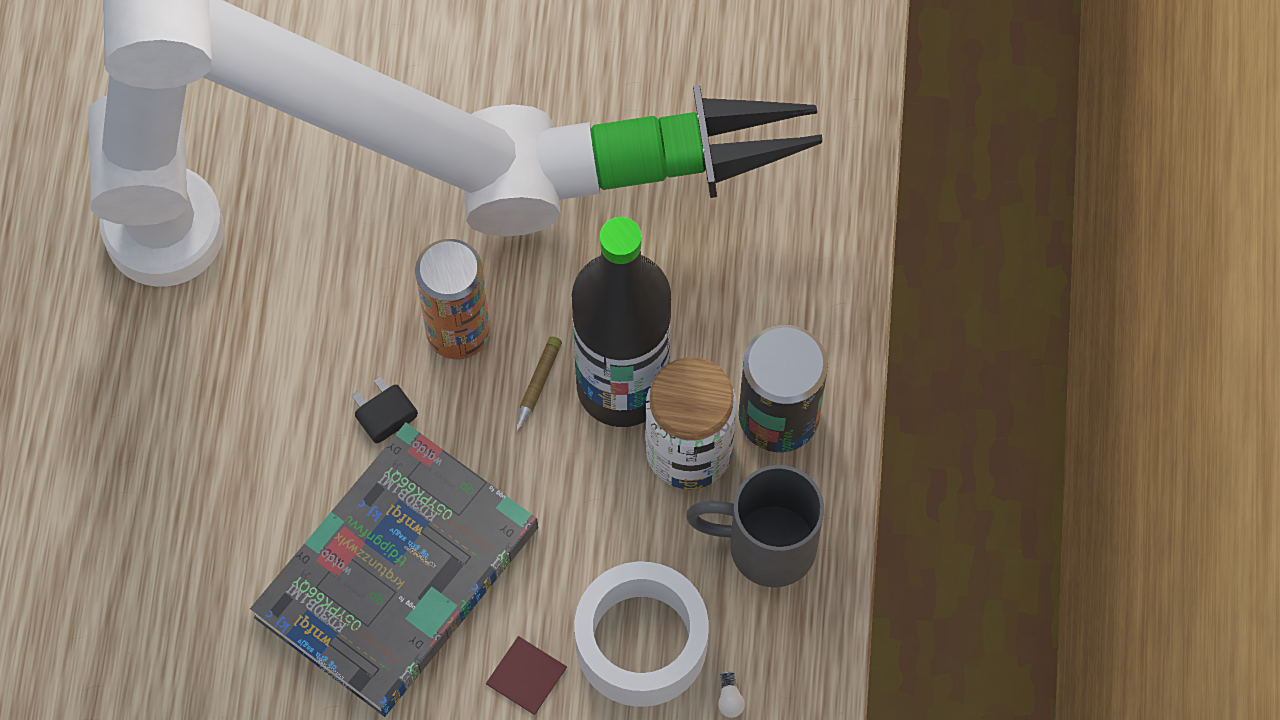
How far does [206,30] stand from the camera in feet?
6.934

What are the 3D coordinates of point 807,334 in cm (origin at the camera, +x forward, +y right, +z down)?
(231.6, 13.1, -2.0)

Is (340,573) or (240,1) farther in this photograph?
(240,1)

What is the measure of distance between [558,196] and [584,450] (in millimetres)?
207

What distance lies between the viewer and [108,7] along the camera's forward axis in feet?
6.910

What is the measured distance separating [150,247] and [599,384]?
1.308ft

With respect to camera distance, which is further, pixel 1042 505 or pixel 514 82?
pixel 1042 505

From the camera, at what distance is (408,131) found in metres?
2.281

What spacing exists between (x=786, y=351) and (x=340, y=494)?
0.384m

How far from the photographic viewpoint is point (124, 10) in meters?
2.092

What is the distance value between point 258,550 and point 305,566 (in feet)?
0.174

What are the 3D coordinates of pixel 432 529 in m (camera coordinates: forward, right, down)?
(2.359, -0.165, 0.135)

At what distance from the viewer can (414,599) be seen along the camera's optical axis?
2.338m

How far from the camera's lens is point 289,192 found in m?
2.494

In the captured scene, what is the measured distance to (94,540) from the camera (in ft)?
7.815

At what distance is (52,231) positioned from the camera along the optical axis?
2.481 meters
